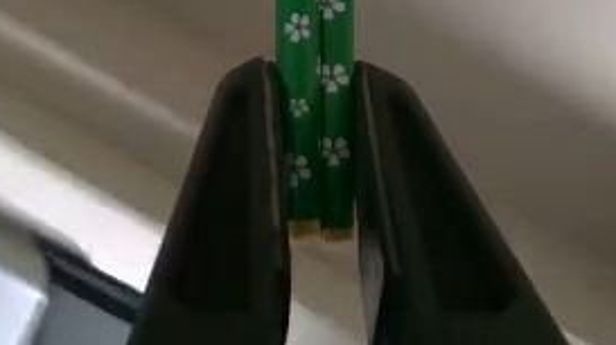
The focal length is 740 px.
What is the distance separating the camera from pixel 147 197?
0.205 m

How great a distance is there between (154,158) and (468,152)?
0.594 feet

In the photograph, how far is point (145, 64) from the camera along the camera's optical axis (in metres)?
0.255

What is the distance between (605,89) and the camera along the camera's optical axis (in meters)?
0.348

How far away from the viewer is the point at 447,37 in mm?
342

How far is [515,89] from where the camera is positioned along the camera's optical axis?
34.9cm

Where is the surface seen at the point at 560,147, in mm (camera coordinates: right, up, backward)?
(119, 13, -357)

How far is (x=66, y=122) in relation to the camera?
0.721 feet

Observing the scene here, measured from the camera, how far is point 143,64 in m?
0.255

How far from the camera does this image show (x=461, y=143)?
0.356 meters

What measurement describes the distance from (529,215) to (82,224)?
9.41 inches

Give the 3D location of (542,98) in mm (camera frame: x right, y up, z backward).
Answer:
(109, 35, -350)

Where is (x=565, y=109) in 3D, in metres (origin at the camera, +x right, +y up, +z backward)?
(0.119, 0.030, -0.351)

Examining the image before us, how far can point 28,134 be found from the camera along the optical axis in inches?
7.92
